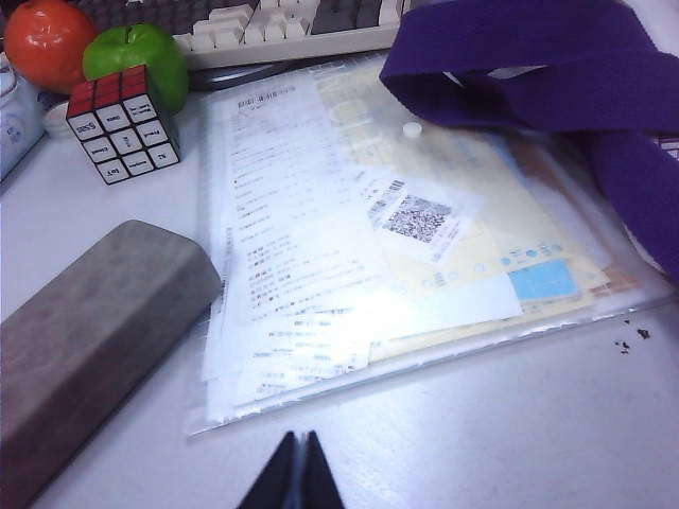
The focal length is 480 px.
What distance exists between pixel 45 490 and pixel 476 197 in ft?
0.791

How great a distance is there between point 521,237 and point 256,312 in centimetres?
13.4

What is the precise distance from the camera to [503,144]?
0.943 feet

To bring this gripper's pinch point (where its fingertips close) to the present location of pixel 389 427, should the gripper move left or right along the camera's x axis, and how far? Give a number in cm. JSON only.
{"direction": "right", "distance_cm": 2.7}

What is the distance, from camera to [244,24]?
0.439 meters

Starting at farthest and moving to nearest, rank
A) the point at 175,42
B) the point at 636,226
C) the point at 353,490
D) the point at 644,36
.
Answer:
the point at 175,42 > the point at 644,36 > the point at 636,226 > the point at 353,490

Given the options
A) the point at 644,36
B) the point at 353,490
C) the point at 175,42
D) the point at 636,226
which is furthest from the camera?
the point at 175,42

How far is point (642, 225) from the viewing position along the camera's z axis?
19.9 cm

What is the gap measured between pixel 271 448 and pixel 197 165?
22.8 cm

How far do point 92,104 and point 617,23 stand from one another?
318mm

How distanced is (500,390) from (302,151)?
7.93 inches

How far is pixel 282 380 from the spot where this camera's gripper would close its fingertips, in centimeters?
11.7

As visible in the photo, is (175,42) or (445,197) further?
(175,42)

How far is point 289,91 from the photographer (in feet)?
1.291

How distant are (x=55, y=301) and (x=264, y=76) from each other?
0.908ft

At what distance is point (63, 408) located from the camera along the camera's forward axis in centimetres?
19.7

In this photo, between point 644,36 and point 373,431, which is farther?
point 644,36

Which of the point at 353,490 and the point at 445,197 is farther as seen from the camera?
the point at 445,197

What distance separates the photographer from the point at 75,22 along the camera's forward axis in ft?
1.309

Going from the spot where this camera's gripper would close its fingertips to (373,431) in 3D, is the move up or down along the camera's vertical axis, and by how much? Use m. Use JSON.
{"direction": "down", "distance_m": 0.034}

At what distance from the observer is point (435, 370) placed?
8.09 inches

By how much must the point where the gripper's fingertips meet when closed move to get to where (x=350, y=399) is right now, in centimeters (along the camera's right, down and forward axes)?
(1.1, 2.5, 10.8)

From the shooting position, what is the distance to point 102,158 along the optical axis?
1.140 feet

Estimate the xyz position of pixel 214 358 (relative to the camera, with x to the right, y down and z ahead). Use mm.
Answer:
(-61, 49, 225)

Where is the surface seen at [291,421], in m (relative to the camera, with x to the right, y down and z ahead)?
(-0.023, 0.070, 0.202)

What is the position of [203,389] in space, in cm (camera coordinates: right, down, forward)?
(-6.4, 6.1, 21.7)

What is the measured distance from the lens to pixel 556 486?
16.8 cm
